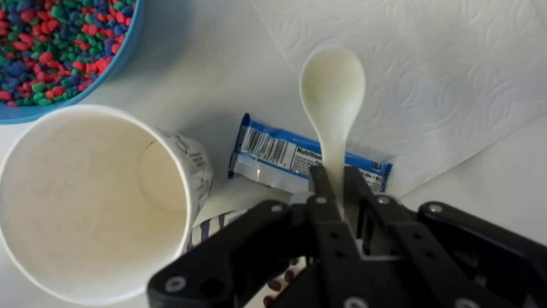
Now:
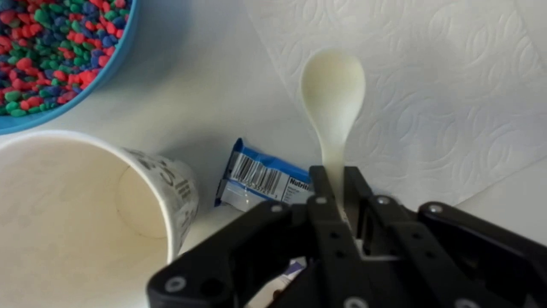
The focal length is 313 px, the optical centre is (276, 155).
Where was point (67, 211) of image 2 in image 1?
[96, 185]
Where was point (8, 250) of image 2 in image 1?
[50, 216]
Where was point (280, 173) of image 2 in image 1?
[287, 143]
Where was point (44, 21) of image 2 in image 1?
[60, 17]
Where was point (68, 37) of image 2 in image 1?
[83, 29]
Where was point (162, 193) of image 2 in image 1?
[177, 155]
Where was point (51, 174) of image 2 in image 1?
[79, 150]
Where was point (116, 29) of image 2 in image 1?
[125, 18]
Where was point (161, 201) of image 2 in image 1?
[177, 161]
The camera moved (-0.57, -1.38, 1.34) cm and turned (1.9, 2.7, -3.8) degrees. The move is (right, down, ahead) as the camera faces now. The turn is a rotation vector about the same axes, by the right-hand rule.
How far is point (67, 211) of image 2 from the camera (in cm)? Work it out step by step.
Match in image 1: (96, 185)
Lens distortion: small
Without the rotation = (96, 185) rotated by (-1.9, -2.7, 3.8) degrees = (73, 184)
Disparity in y = 184 − 211 = -27 px
Pixels from centre = 184 − 155 = 29 px
Depth = (focal length × move down − pixels from centre × move ahead) ÷ disparity = (313 × (-1.38) − 29 × 1.34) ÷ (-27) = (-431.94 − 38.86) ÷ (-27) = -470.8 ÷ (-27) = 17.4 cm
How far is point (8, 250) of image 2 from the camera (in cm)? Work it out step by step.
Match in image 1: (50, 216)
Lens distortion: small
Without the rotation = (50, 216) rotated by (-1.9, -2.7, 3.8) degrees = (21, 213)
Disparity in y = 213 − 250 = -37 px
Pixels from centre = 213 − 155 = 58 px
Depth = (focal length × move down − pixels from centre × move ahead) ÷ disparity = (313 × (-1.38) − 58 × 1.34) ÷ (-37) = (-431.94 − 77.72) ÷ (-37) = -509.66 ÷ (-37) = 13.8 cm
